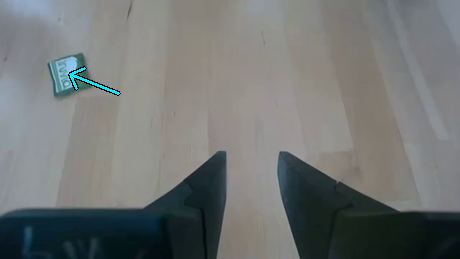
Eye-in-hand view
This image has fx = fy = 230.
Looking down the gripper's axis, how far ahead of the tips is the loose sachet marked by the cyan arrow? about 16.6 centimeters
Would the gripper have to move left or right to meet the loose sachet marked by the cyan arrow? left
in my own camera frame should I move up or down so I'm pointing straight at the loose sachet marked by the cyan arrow up
